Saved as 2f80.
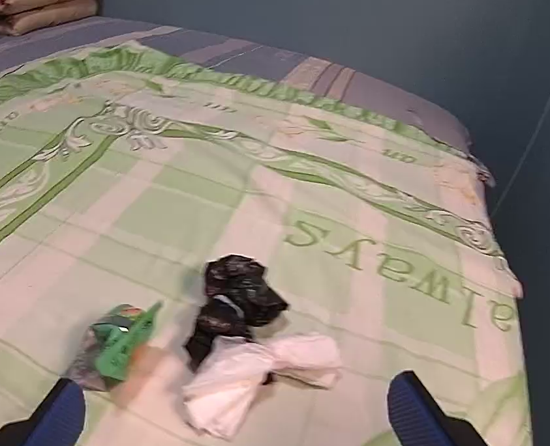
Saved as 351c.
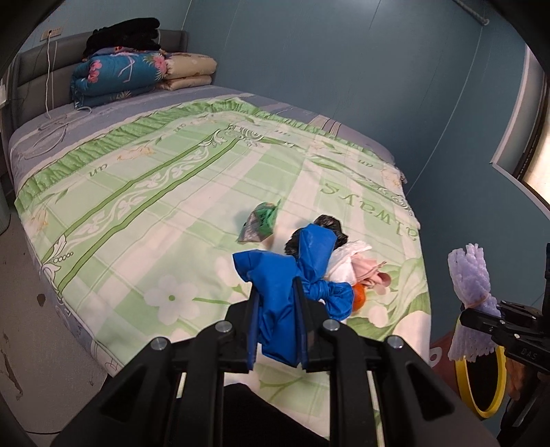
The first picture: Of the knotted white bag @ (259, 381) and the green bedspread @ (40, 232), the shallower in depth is the knotted white bag.
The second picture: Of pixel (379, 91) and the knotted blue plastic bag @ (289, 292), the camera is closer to the knotted blue plastic bag @ (289, 292).
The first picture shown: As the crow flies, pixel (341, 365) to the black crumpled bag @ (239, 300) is 10.6 centimetres.
